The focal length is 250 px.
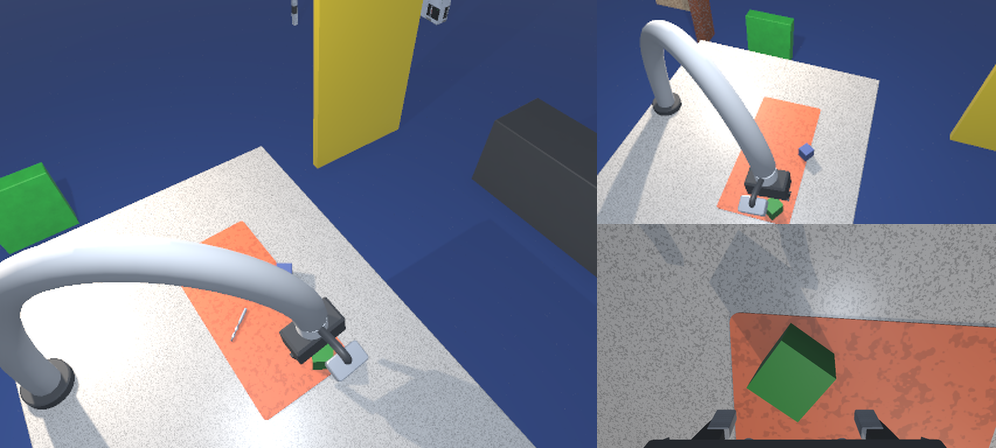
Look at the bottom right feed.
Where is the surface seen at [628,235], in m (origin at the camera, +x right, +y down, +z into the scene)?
(-0.118, -0.071, 0.174)

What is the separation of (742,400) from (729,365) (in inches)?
1.25

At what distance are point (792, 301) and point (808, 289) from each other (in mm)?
15

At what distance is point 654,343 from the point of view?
0.199 metres

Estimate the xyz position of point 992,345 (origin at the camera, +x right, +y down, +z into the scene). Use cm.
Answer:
(13.2, 0.6, 16.7)

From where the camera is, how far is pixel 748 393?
7.93 inches

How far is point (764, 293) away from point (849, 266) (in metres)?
0.061

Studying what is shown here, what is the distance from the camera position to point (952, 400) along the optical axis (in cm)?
18.3

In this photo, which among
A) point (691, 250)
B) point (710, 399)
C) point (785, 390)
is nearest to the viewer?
point (785, 390)

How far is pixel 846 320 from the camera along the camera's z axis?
6.83 inches

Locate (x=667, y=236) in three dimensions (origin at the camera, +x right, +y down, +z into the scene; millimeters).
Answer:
(-89, -69, 171)

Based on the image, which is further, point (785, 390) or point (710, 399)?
point (710, 399)

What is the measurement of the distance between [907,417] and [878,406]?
0.025 meters

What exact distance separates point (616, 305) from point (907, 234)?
0.216 metres

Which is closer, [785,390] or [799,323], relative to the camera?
[785,390]

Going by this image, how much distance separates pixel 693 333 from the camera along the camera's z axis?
19.2 cm

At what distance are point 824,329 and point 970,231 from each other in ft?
0.349

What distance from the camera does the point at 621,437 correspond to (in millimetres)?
235

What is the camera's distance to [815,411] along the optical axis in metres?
0.199

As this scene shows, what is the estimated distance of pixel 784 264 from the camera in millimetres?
168

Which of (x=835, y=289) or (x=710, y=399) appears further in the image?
(x=710, y=399)

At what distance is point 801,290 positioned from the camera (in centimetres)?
17.2

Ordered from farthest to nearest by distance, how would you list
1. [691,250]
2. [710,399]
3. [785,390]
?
1. [710,399]
2. [691,250]
3. [785,390]
